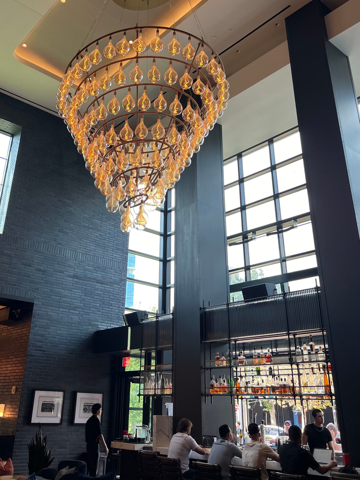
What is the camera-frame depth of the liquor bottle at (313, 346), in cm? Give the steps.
Edge pixels: (310, 334), (313, 360)
True span across the line of sight ≈ 33.9 cm
Span in pixels = √((313 − 310)² + (360 − 334)²) = 26 px
Focal length ≈ 400 px
Depth = focal length × true span ÷ span in pixels = 400 × 33.9 ÷ 26 = 521.5 cm
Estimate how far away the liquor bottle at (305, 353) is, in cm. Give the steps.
Edge pixels: (304, 343), (306, 361)
True span across the line of sight ≈ 23.9 cm
Span in pixels = √((306 − 304)² + (361 − 343)²) = 18 px
Depth = focal length × true span ÷ span in pixels = 400 × 23.9 ÷ 18 = 531.1 cm
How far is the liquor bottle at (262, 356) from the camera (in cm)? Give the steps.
Edge pixels: (261, 346), (262, 364)
True span across the line of sight ≈ 26.2 cm
Span in pixels = √((262 − 261)² + (364 − 346)²) = 18 px
Depth = focal length × true span ÷ span in pixels = 400 × 26.2 ÷ 18 = 582.2 cm
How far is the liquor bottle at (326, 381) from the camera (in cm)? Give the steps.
Edge pixels: (324, 365), (327, 394)
True span across the line of sight ≈ 36.7 cm
Span in pixels = √((327 − 324)² + (394 − 365)²) = 29 px
Depth = focal length × true span ÷ span in pixels = 400 × 36.7 ÷ 29 = 506.2 cm
